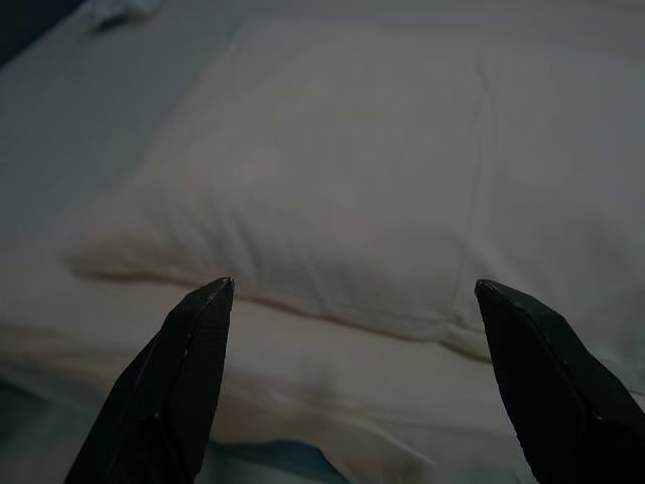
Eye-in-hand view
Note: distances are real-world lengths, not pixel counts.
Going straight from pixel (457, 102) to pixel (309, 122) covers 5.4in.
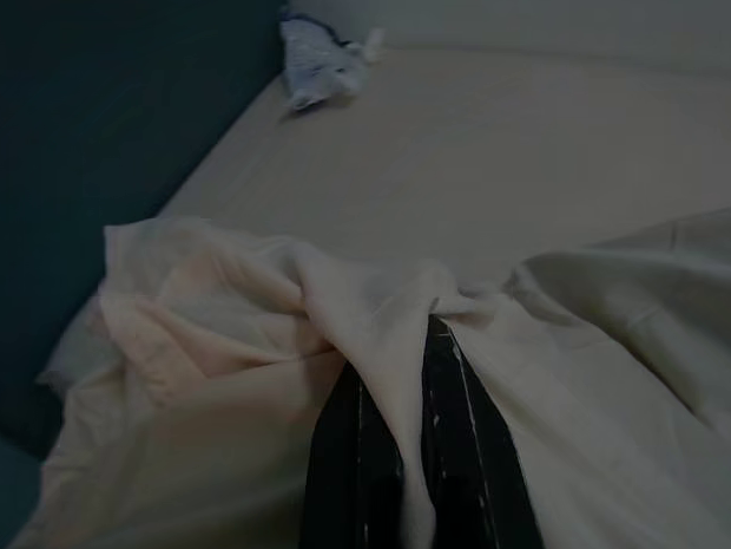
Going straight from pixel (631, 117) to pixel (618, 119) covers 1.0in.
